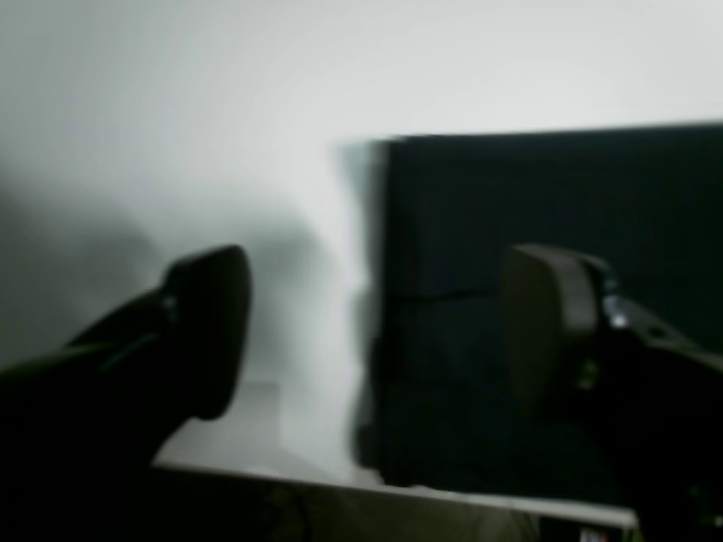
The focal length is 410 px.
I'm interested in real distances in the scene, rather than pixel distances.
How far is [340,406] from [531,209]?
14.0 centimetres

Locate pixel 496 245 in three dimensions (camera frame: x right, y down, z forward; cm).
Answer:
(6.7, -1.2, 20.0)

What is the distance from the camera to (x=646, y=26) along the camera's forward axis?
0.628 ft

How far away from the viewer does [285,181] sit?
8.83 inches

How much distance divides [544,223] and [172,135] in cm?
20.4

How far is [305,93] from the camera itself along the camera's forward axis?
0.728 feet

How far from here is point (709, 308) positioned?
0.183m

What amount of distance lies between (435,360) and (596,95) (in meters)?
0.152

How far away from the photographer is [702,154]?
0.603 feet

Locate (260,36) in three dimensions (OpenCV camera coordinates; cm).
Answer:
(-5.4, -12.7, 22.5)

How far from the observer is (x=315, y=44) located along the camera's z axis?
0.221m

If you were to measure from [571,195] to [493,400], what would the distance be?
0.107 m

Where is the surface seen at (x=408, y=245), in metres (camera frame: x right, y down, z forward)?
(0.024, -0.013, 0.207)

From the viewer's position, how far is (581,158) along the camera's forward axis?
193 millimetres

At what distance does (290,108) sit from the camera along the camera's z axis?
22.3 centimetres

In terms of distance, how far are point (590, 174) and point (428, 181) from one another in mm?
78

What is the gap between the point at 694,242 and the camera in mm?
185

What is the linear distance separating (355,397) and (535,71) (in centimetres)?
18.9
